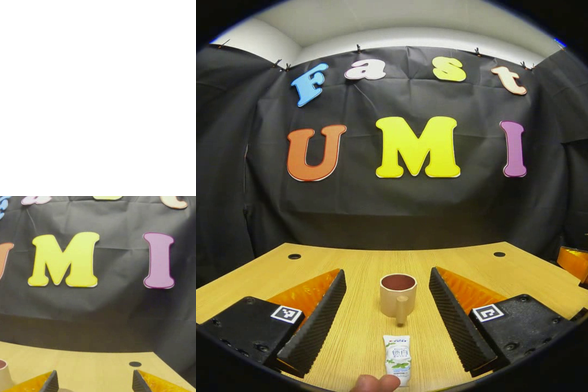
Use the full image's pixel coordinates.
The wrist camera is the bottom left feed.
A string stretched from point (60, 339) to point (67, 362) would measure 6 inches.
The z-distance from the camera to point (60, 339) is 27 inches.
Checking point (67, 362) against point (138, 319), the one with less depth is point (67, 362).
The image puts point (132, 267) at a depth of 26 inches.
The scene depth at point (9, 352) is 23 inches.
